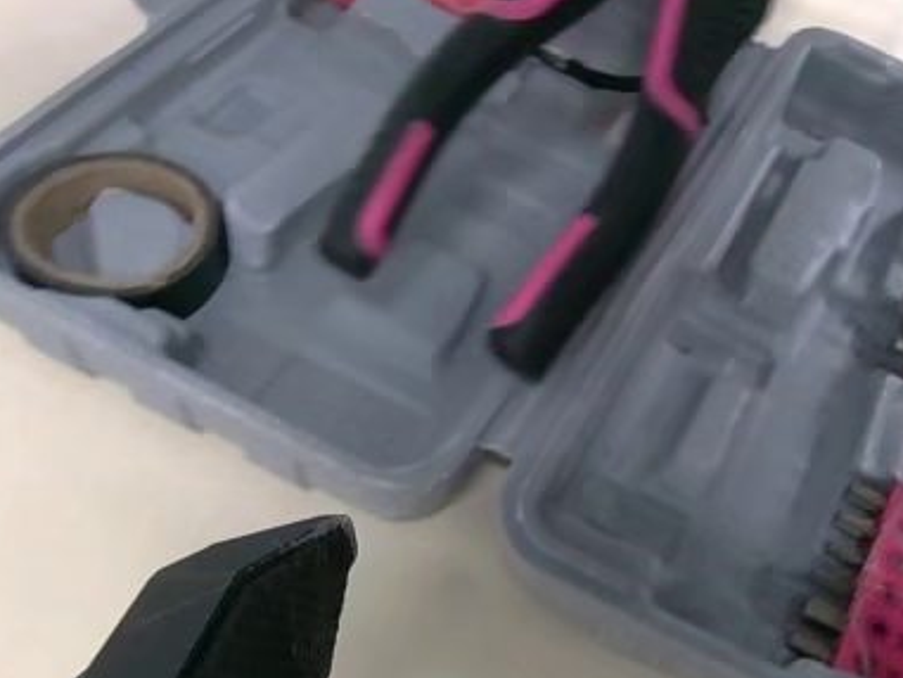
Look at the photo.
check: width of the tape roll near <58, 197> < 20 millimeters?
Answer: No
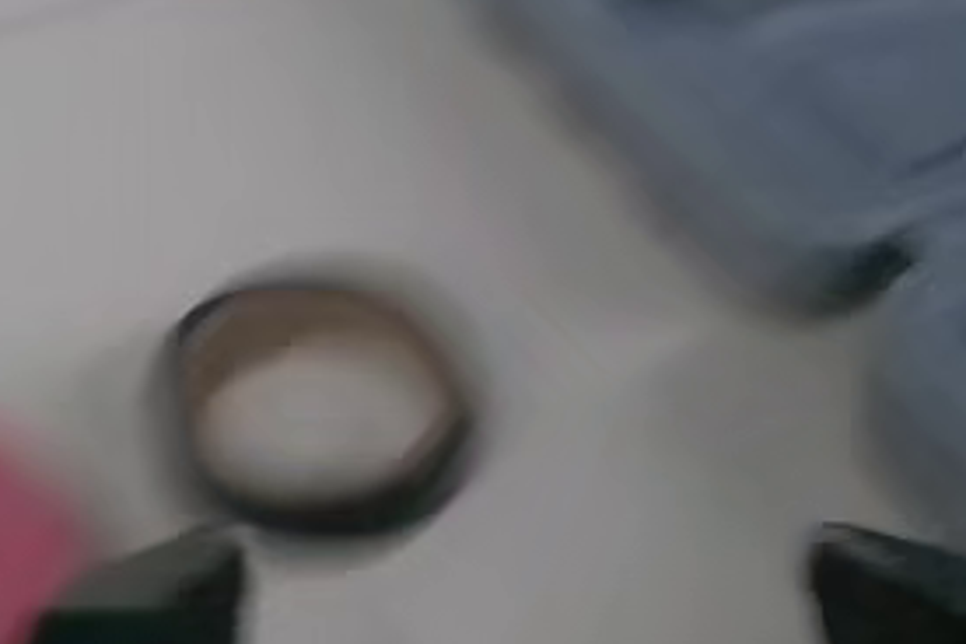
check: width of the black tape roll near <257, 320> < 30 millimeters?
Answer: No
